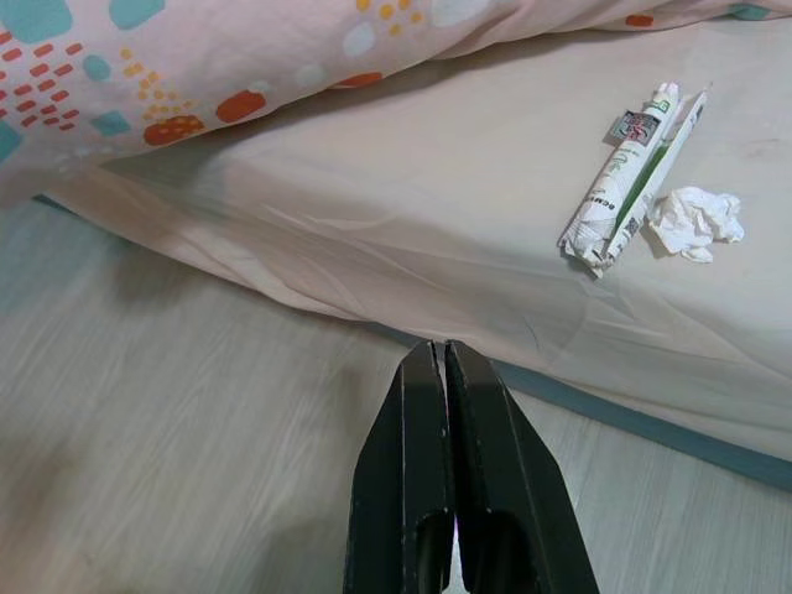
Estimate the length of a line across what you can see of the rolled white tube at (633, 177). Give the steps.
Real size ≈ 3.5 cm
Edge pixels: (605, 162), (658, 190)
Size in the image = √((658 - 605)² + (190 - 162)²) = 60 px
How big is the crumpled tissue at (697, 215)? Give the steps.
Real size ≈ 4.3 cm
Edge pixels: (689, 259), (703, 189)
Size in the image = √((703 - 689)² + (259 - 189)²) = 71 px
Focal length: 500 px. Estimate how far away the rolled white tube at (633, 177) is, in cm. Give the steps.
Depth = focal length × real size / size in the image = 500 × 3.5 / 60 = 29.2 cm
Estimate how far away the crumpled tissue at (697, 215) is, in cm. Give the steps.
Depth = focal length × real size / size in the image = 500 × 4.3 / 71 = 30.3 cm
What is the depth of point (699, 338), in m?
0.295
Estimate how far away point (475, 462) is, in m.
0.071
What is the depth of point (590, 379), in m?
0.393
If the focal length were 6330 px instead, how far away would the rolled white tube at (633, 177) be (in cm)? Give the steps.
Depth = focal length × real size / size in the image = 6330 × 3.5 / 60 = 369.2 cm
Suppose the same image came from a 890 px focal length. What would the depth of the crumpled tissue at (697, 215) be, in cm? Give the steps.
Depth = focal length × real size / size in the image = 890 × 4.3 / 71 = 53.9 cm
